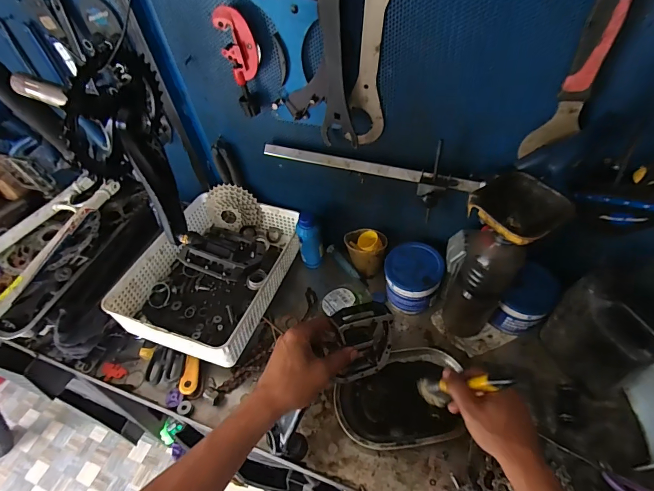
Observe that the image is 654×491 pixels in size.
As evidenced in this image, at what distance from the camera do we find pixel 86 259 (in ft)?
2.44

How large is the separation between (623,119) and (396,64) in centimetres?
27.6

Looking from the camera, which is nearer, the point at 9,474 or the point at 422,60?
the point at 422,60

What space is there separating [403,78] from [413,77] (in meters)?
0.01

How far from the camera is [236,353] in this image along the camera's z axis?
0.62 m

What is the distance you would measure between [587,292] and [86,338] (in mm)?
813

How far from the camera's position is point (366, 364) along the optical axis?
50.9 cm

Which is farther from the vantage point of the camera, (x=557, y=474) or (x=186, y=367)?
(x=186, y=367)

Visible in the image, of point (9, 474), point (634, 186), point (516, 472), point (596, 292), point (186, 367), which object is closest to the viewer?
point (516, 472)

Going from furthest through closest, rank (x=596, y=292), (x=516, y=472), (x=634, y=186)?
1. (x=596, y=292)
2. (x=634, y=186)
3. (x=516, y=472)

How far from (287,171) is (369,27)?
1.015 feet

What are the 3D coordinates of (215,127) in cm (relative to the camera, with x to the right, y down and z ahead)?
(-20.7, -21.9, 69.9)

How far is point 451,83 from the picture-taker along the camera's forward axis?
0.49 metres

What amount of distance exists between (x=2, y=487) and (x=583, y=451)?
6.108 feet

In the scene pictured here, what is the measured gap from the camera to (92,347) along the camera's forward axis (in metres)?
0.68

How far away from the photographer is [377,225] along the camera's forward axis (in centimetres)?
72.2

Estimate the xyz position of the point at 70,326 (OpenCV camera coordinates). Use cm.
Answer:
(-45.5, 14.3, 66.5)

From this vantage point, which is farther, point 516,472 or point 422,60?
point 422,60

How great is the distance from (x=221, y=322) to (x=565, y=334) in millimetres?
579

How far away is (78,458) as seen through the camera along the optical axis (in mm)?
1420

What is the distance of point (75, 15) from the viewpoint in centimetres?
61.3

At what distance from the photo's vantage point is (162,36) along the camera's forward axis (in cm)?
59.6

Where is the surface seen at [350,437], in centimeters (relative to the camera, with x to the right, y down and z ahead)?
(3.6, 29.1, 55.8)
